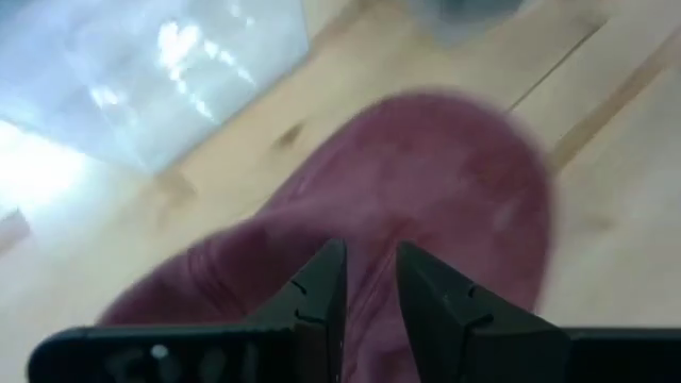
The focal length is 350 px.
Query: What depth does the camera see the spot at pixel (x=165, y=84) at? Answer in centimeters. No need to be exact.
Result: 25 centimeters
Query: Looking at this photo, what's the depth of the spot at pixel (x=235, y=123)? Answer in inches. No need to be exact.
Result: 9 inches
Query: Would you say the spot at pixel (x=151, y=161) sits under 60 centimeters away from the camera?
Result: yes
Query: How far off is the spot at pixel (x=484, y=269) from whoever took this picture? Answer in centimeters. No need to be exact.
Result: 19 centimeters
